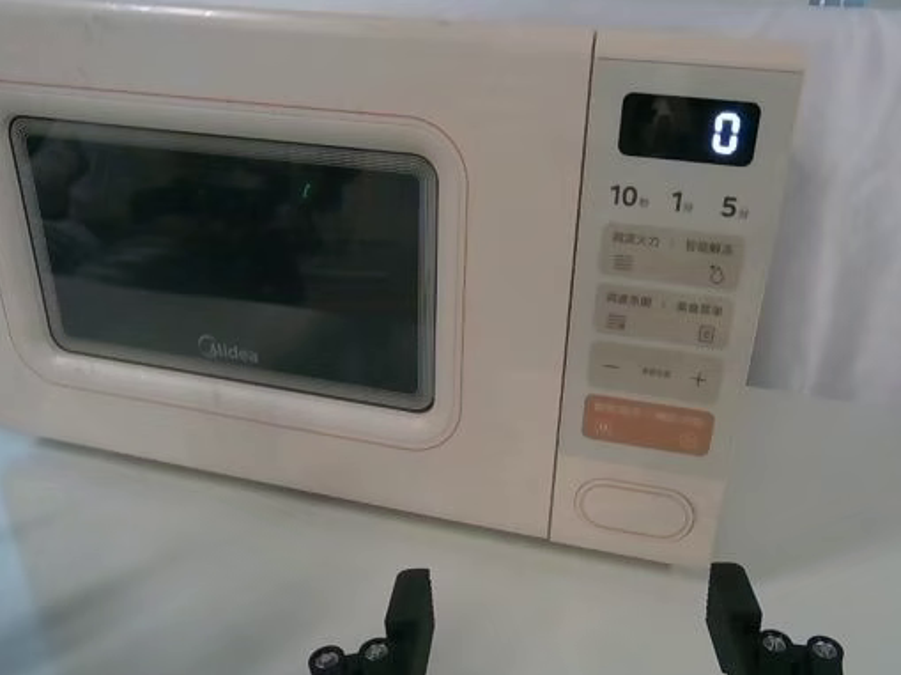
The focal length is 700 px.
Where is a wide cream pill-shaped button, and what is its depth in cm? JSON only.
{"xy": [636, 507], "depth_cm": 33.6}
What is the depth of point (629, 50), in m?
0.266
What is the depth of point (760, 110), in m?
0.263
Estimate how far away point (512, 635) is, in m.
0.313
